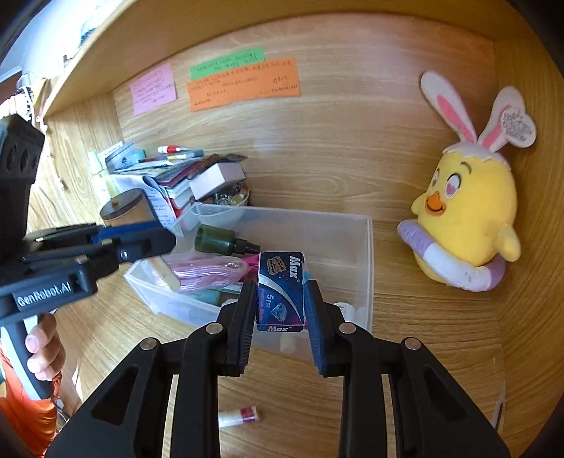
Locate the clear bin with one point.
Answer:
(366, 246)

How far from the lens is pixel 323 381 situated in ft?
0.56

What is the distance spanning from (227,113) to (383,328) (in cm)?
39.2

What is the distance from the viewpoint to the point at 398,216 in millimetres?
337

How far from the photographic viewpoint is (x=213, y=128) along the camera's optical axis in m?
0.35

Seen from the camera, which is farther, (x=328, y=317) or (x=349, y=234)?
(x=349, y=234)

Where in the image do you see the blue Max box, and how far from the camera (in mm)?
[280, 292], 121 mm

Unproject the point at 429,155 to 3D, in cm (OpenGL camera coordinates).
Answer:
(23.0, 11.8, -25.6)

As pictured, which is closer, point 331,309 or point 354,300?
point 331,309

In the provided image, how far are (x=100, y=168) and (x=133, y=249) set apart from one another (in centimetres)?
32.8

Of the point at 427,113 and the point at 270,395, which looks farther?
the point at 427,113

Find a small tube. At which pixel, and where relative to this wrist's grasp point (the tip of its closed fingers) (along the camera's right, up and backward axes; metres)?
(239, 416), offset (-0.034, -0.122, -0.007)

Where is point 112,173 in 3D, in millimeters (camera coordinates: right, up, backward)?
(-319, 116, -320)

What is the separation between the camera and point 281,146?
0.34m

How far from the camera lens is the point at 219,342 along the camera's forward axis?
0.07m

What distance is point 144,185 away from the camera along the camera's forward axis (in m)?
0.31

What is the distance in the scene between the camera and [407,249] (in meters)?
0.29

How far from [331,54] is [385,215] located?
0.903 ft

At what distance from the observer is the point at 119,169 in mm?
356

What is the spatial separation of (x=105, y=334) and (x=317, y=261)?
33.6cm
